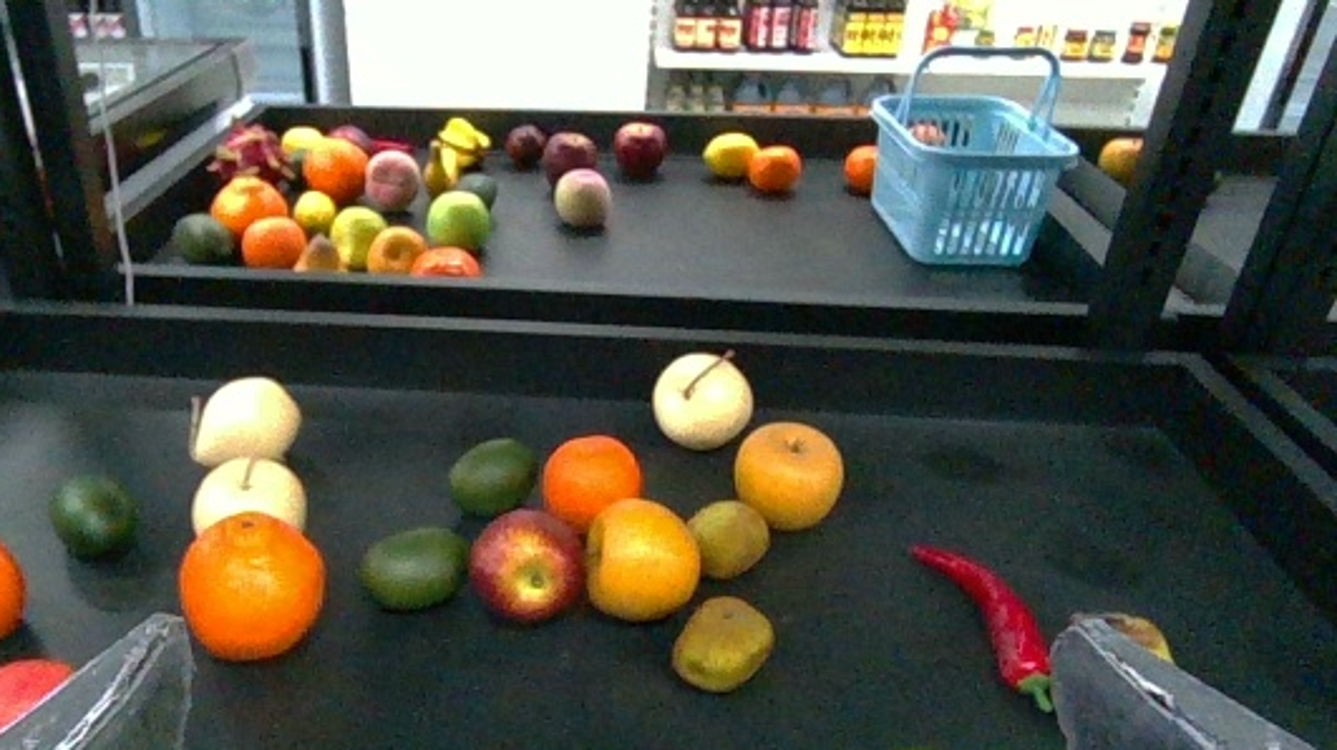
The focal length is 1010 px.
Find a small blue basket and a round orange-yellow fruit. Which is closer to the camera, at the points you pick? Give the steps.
Small blue basket: at (958, 179), depth ≈ 130.7 cm
Round orange-yellow fruit: at (638, 559), depth ≈ 68.7 cm
Compare the depths: 68.7 < 130.7
Closer: round orange-yellow fruit
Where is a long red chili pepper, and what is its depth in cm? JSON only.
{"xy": [990, 615], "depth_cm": 70.3}
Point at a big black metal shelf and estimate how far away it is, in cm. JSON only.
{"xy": [1136, 469], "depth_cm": 89.1}
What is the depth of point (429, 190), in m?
1.522
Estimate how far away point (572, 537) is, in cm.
71.3
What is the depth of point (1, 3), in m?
0.906
